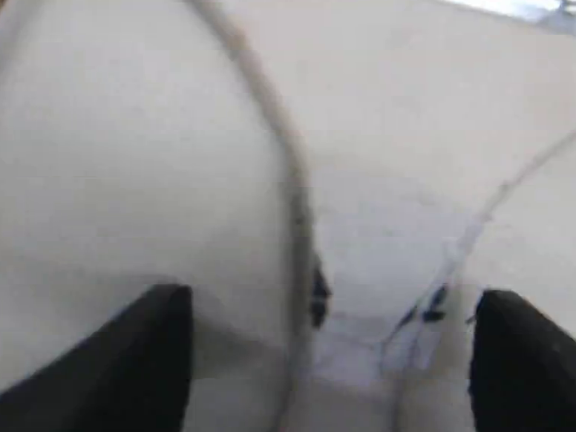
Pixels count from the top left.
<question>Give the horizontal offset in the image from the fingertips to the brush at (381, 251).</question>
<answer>right 9 millimetres</answer>
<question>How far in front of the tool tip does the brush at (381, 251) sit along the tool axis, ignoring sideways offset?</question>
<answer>11 millimetres</answer>
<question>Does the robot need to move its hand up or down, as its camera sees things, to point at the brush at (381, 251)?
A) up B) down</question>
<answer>A</answer>
